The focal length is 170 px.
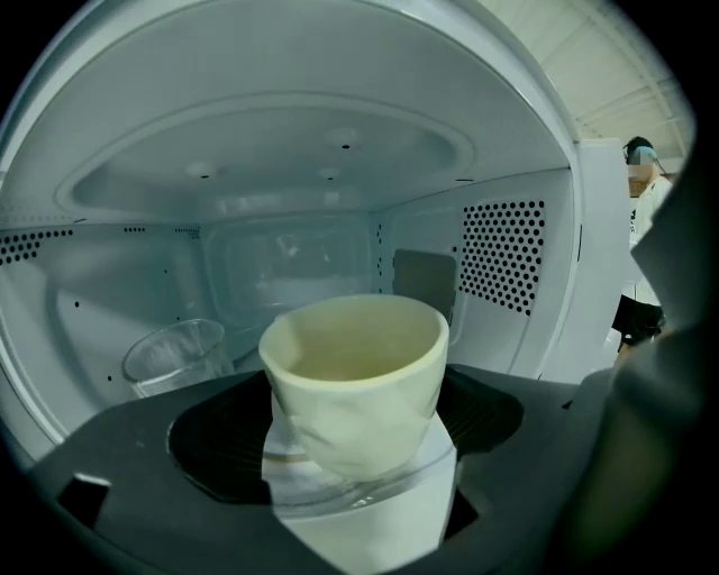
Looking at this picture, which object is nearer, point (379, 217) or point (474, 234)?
point (474, 234)

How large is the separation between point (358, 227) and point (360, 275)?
0.274 ft

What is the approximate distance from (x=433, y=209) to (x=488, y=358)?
13.4 cm

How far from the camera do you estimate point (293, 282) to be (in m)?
0.269

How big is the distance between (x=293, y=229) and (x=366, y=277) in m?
0.147

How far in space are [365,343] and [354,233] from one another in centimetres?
21.4

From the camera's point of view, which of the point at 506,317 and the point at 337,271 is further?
the point at 337,271

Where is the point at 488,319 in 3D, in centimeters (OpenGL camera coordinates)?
(9.2, -2.5, -9.9)

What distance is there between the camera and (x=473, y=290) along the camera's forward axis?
11.1 cm

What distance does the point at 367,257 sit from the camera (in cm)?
29.5

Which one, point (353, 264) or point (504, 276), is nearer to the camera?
point (504, 276)

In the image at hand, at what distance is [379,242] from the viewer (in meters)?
0.264

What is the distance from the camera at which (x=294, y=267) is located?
26.7 centimetres

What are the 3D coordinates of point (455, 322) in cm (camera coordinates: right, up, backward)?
(8.4, -3.3, -13.0)

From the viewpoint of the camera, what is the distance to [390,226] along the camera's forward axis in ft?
0.749

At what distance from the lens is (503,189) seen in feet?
0.251

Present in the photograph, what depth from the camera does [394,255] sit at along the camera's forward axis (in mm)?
224
